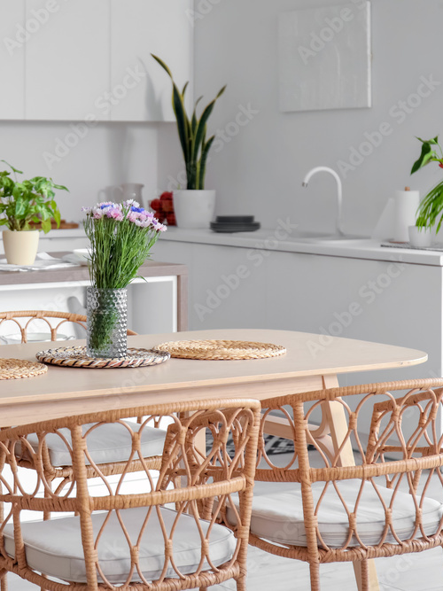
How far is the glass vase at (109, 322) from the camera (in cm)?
262.7
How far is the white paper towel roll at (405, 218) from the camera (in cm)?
497.3
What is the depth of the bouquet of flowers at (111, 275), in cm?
256.1
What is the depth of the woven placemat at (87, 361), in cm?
258.8
